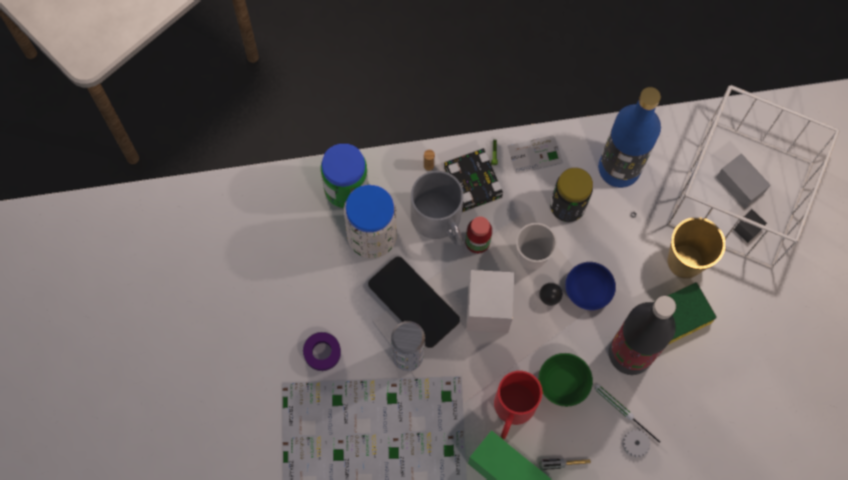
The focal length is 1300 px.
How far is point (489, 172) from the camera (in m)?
2.234
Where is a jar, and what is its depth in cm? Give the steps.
Location: (370, 221)
Endpoints: (345, 221), (396, 221)
Size in pixels = 396 − 345 = 51 px
True size ≈ 8.3 cm
Distance = focal length × true size ÷ size in pixels = 1300 × 8.3 ÷ 51 = 211.6 cm
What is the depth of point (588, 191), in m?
2.135
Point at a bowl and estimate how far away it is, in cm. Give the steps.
Location: (590, 285)
Endpoints: (565, 286), (615, 286)
Size in pixels = 615 − 565 = 50 px
True size ≈ 8.4 cm
Distance = focal length × true size ÷ size in pixels = 1300 × 8.4 ÷ 50 = 218.4 cm
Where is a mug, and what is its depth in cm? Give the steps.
Location: (437, 206)
Endpoints: (435, 238), (438, 171)
Size in pixels = √((438 − 435)² + (238 − 171)²) = 67 px
True size ≈ 11.5 cm
Distance = focal length × true size ÷ size in pixels = 1300 × 11.5 ÷ 67 = 223.1 cm
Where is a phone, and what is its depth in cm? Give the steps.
Location: (414, 300)
Endpoints: (382, 269), (445, 334)
Size in pixels = √((445 − 382)² + (334 − 269)²) = 91 px
True size ≈ 15.5 cm
Distance = focal length × true size ÷ size in pixels = 1300 × 15.5 ÷ 91 = 221.4 cm
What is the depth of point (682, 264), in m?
2.121
